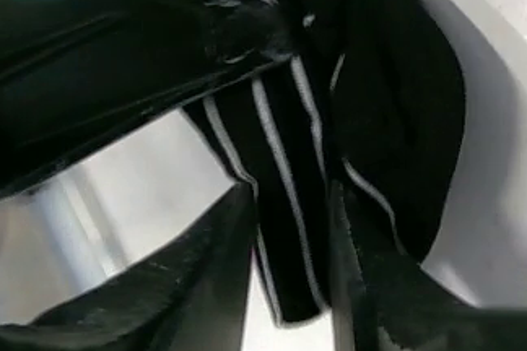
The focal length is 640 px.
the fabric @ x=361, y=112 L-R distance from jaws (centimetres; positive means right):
1.6
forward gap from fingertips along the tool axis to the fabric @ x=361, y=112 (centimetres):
0.9
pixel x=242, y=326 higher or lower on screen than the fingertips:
lower
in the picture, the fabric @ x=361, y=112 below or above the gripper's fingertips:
above
